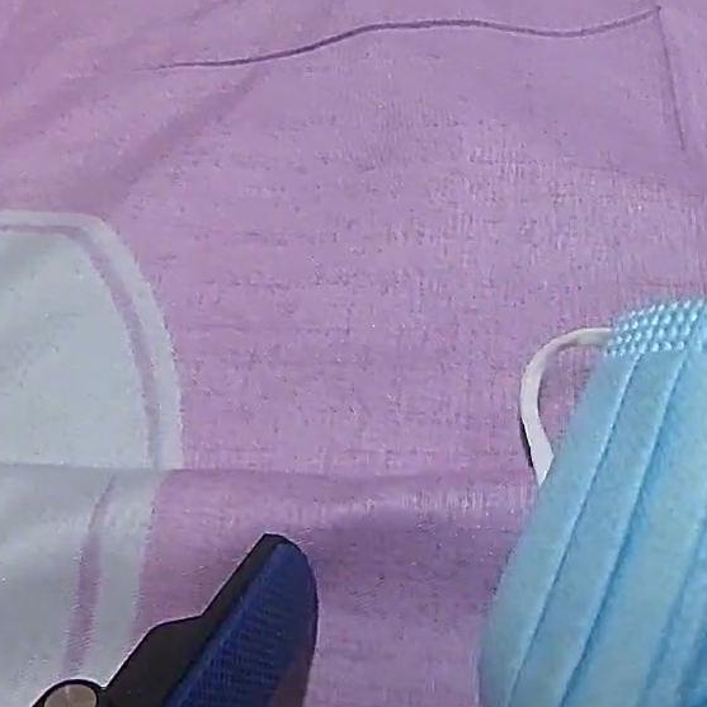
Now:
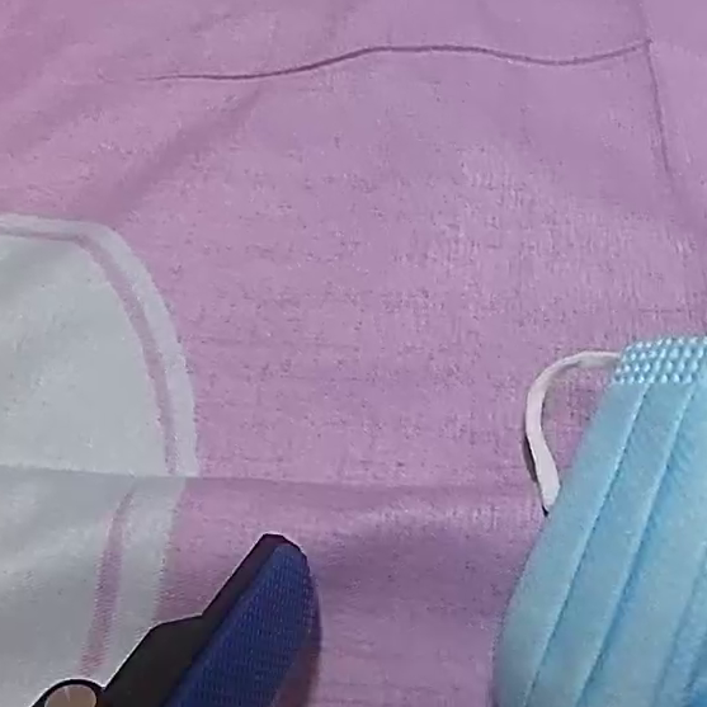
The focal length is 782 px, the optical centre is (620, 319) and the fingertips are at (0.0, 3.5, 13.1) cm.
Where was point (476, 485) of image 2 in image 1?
[469, 472]
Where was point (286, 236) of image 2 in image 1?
[277, 219]
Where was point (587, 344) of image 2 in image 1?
[591, 321]
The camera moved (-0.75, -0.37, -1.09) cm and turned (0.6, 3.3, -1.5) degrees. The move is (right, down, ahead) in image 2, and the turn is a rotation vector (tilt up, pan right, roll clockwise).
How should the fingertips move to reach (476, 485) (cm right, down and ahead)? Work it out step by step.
In image 1: (469, 472)
Lens distortion: small
Without the rotation = (469, 472) rotated by (-0.6, -3.3, 1.5) degrees = (417, 478)
Shift in x = 417 - 476 = -59 px
Pixels from centre = 417 - 620 = -203 px
Depth = (focal length · move right - pixels from centre · move ahead) / shift = (782 · (-0.75) - (-203) · (-1.09)) / (-59) = (-586.5 - 221.27) / (-59) = -807.77 / (-59) = 13.7 cm
Right of the camera = (x - centre x) · depth / focal length = (476 - 620) · 13.7 / 782 = -2.5 cm
Down from the camera = (y - centre y) · depth / focal length = (485 - 319) · 13.7 / 782 = 2.9 cm
From the fingertips = (right, down, depth) - fingertips = (-2.5, 2.9, 13.7) - (0.0, 3.5, 13.1) = (-2.5, -0.6, 0.6) cm
Between the fingers? maybe
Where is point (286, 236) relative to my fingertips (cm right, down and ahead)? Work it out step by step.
In image 1: (277, 219)
Lens distortion: noticeable, but triangulation still works here
Without the rotation = (277, 219) rotated by (-0.6, -3.3, 1.5) degrees = (225, 215)
Shift in x = 225 - 286 = -61 px
Pixels from centre = 225 - 620 = -395 px
Depth = (focal length · move right - pixels from centre · move ahead) / shift = (782 · (-0.75) - (-395) · (-1.09)) / (-61) = (-586.5 - 430.55) / (-61) = -1017.05 / (-61) = 16.7 cm
Right of the camera ≈ -7.7 cm
Down from the camera ≈ -1.9 cm
From the fingertips = (right, down, depth) - fingertips = (-7.7, -1.9, 16.7) - (0.0, 3.5, 13.1) = (-7.7, -5.4, 3.6) cm
Between the fingers? no
